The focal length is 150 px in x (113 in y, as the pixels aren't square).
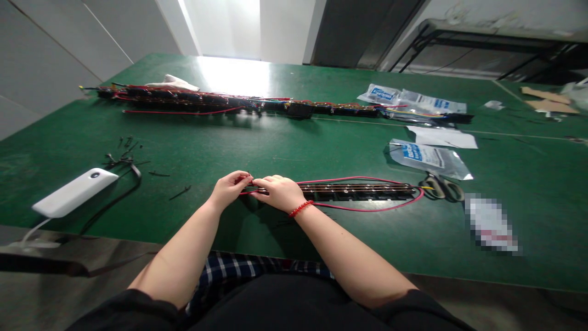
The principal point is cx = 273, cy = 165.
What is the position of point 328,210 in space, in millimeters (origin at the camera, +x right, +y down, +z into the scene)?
(142, 154, 378)

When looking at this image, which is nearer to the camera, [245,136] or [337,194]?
[337,194]

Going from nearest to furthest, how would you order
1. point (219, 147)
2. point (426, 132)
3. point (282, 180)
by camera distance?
point (282, 180), point (219, 147), point (426, 132)

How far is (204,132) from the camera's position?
544 millimetres

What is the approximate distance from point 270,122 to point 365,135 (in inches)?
14.51

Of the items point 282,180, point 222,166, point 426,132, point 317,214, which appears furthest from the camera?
point 426,132

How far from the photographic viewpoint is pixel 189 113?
1.993 ft

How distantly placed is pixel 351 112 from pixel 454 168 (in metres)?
0.423

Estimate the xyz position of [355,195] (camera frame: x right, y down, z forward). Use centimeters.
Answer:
(22.0, 10.7, 39.1)

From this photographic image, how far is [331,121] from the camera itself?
604mm

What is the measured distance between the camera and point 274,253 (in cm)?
31.9

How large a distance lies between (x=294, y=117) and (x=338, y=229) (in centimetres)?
54.0

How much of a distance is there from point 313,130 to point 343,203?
0.361 meters

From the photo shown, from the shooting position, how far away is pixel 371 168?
1.509 ft

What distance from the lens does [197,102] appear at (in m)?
0.585

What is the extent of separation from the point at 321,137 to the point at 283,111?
22.6cm

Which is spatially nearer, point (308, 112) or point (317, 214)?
point (317, 214)

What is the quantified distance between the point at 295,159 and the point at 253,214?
0.822 ft

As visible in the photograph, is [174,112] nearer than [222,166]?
No

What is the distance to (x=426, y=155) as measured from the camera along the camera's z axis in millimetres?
463

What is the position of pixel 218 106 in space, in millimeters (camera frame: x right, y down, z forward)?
(-217, -315, 593)

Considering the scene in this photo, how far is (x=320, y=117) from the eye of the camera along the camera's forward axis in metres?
0.617

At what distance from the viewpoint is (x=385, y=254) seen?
12.33 inches
